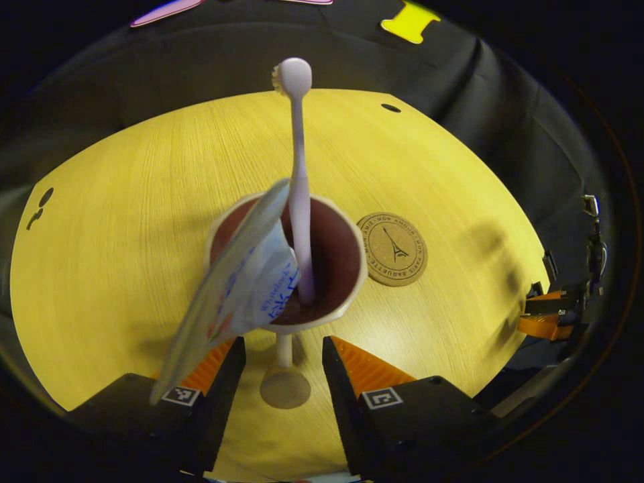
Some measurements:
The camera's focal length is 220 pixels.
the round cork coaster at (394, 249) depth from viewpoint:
22.3 cm
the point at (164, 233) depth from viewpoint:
17.4 cm
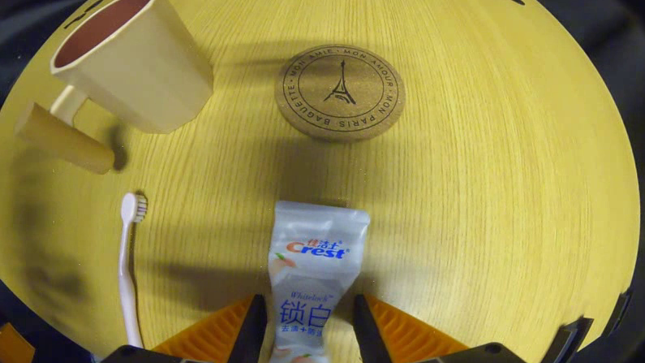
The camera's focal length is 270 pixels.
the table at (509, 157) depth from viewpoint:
16.7 cm
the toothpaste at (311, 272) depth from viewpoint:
12.4 cm
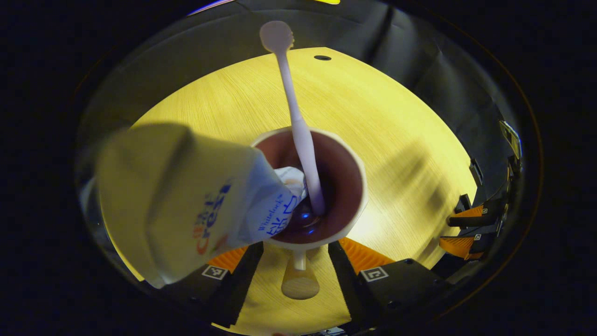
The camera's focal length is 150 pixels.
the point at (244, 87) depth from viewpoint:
26.2 cm
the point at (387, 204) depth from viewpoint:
17.8 cm
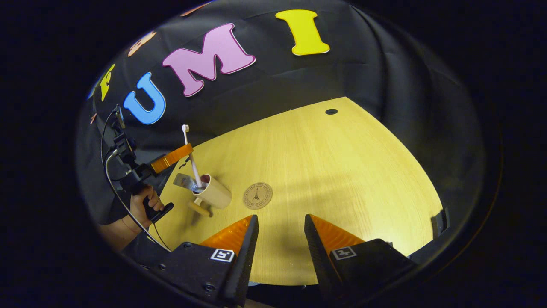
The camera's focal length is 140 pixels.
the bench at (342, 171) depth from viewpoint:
30.0 cm
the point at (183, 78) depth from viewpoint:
41.0 cm
